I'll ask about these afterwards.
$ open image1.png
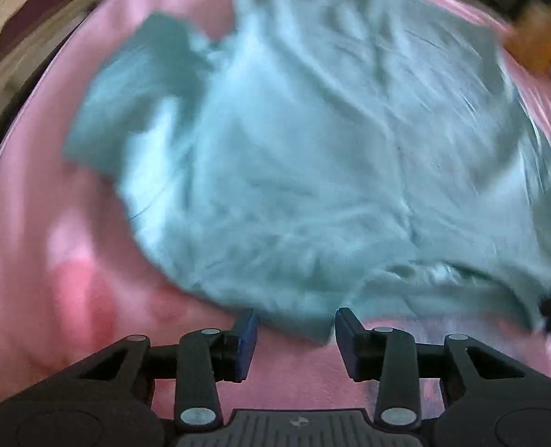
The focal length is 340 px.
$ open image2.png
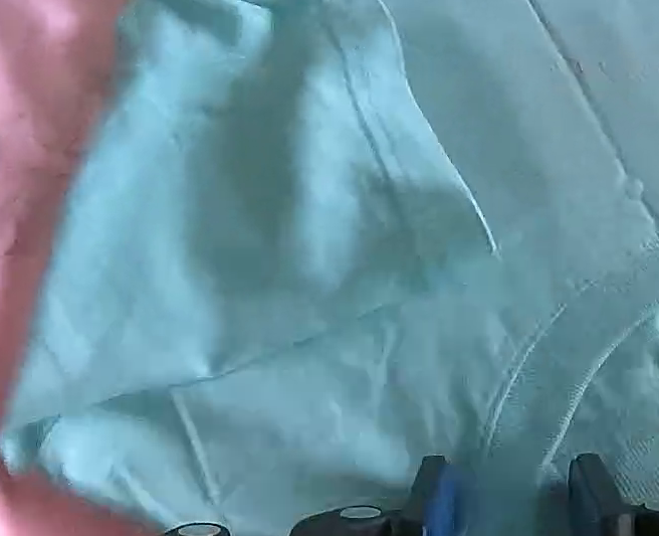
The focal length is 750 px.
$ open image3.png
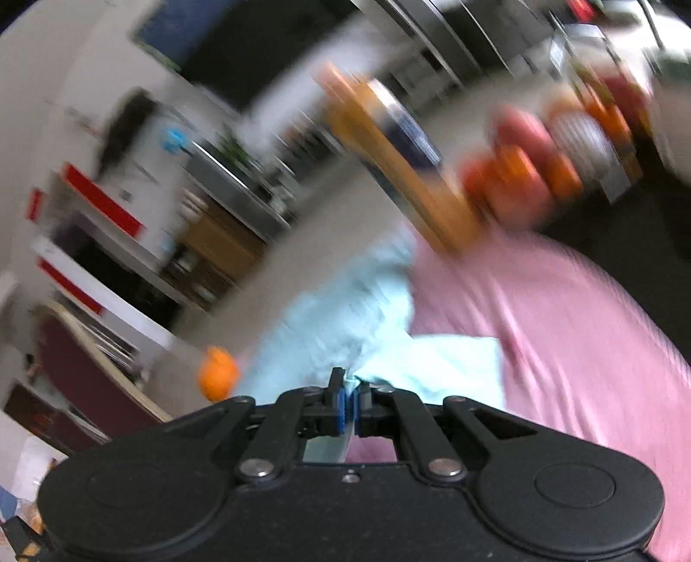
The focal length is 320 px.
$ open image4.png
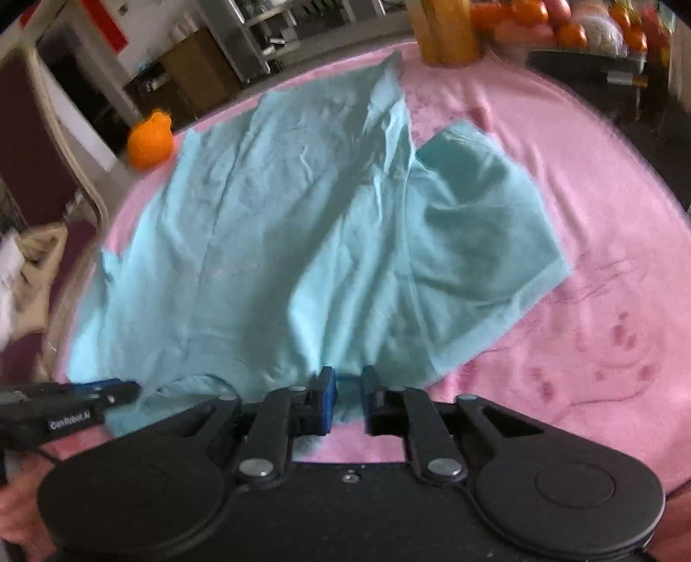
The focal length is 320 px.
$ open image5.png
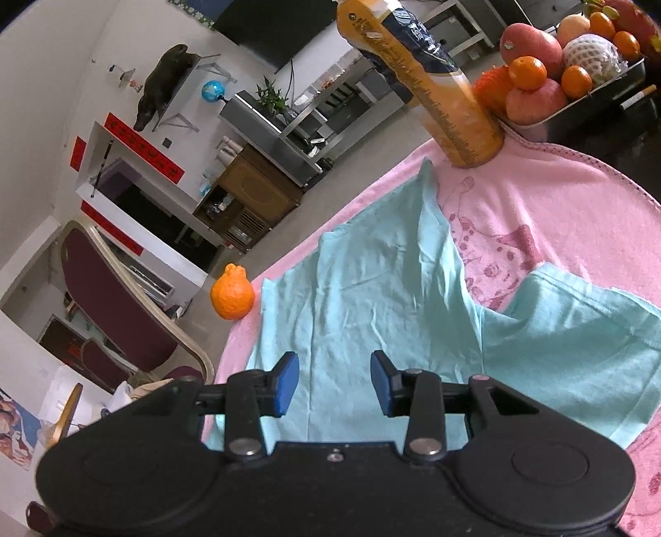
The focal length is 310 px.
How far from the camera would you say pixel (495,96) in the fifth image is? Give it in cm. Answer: approximately 29.6 centimetres
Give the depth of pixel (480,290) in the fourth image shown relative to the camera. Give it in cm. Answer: approximately 15.8 centimetres
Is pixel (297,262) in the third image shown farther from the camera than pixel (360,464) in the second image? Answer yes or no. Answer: yes
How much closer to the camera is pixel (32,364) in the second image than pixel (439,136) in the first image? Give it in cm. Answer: 6.8 centimetres
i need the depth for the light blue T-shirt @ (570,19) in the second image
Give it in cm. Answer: approximately 24.3 centimetres
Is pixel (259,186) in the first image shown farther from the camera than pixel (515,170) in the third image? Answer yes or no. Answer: no
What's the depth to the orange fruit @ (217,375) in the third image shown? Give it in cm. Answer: approximately 61.1 centimetres
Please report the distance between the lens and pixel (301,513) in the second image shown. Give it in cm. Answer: approximately 16.7 centimetres
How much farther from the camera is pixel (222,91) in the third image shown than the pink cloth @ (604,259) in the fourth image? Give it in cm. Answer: 165.4 centimetres
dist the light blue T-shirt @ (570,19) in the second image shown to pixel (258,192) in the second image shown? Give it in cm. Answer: approximately 12.4 centimetres
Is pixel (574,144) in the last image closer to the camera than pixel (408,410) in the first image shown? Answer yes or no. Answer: no
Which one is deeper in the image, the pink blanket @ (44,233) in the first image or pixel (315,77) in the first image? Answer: pixel (315,77) in the first image
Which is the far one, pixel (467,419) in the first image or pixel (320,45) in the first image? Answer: pixel (320,45) in the first image
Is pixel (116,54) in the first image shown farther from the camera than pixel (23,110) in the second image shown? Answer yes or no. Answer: no
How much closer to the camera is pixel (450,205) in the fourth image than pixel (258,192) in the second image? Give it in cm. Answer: 3.1 centimetres
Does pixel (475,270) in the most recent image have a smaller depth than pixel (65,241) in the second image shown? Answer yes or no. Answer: no
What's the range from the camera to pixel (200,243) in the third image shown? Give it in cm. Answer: approximately 220.7 centimetres
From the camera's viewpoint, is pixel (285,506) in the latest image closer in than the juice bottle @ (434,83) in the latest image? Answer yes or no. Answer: yes
